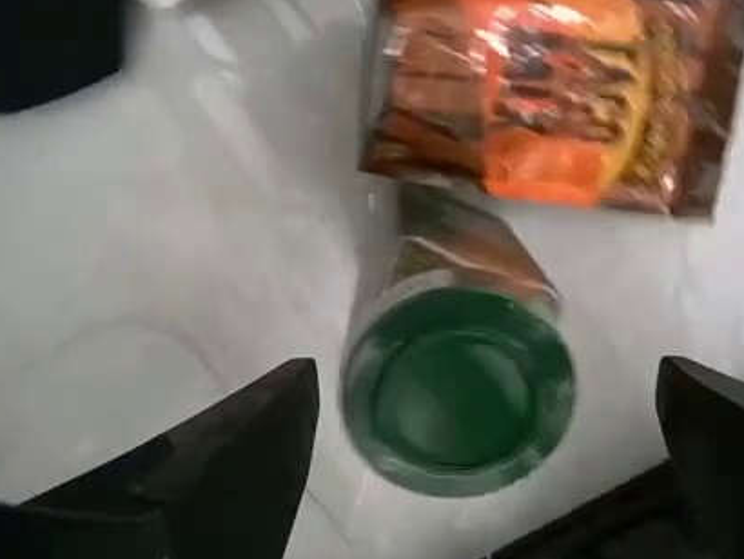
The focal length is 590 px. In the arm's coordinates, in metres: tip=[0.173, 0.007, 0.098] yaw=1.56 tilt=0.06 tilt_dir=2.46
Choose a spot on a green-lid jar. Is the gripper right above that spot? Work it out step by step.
Green-lid jar: at (460, 385)
Spot straight below the gripper: (492, 374)
Error right in the image ~ -0.006 m
Error up in the image ~ -0.002 m
Image right, in the arm's axes = (cos(yaw), sin(yaw)) = (cos(1.56), sin(1.56)) = (0.011, 1.000)
Image up, in the arm's axes = (-sin(yaw), cos(yaw)) = (-1.000, 0.011)
Move = error right * image right + error up * image up = -0.006 * (0.011, 1.000) + (-0.002) * (-1.000, 0.011) = (0.002, -0.006) m
New position = tip + move = (0.173, 0.007) + (0.002, -0.006) = (0.175, 0.001) m
Distance to move = sqrt(0.002**2 + (-0.006)**2) = 0.006 m
Lined up (within 0.02 m)? 0.006 < 0.02, so yes
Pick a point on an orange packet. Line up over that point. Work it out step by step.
Orange packet: at (561, 78)
Spot straight below the gripper: (492, 374)
Error right in the image ~ 0.031 m
Error up in the image ~ 0.055 m
Image right, in the arm's axes = (cos(yaw), sin(yaw)) = (cos(1.56), sin(1.56)) = (0.011, 1.000)
Image up, in the arm's axes = (-sin(yaw), cos(yaw)) = (-1.000, 0.011)
Move = error right * image right + error up * image up = 0.031 * (0.011, 1.000) + 0.055 * (-1.000, 0.011) = (-0.055, 0.032) m
New position = tip + move = (0.173, 0.007) + (-0.055, 0.032) = (0.118, 0.039) m
Distance to move = sqrt((-0.055)**2 + 0.032**2) = 0.064 m
Lined up to begin with (within 0.02 m)? 0.064 >= 0.02, so no
